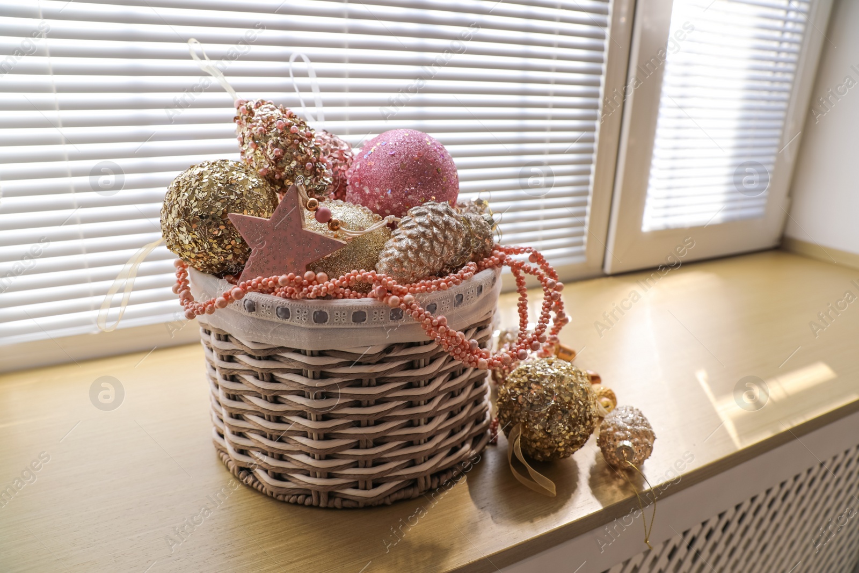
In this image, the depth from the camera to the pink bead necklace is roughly 0.450 m.
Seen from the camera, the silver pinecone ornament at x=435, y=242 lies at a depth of 0.485 m.
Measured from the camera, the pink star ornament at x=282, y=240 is 0.472 m away.
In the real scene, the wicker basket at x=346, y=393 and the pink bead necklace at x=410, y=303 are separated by 0.081 m, point to point.
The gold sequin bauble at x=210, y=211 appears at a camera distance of 0.478 m.
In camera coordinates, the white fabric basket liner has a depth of 0.454 m.
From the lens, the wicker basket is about 0.474 m away.
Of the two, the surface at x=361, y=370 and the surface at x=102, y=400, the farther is the surface at x=102, y=400.
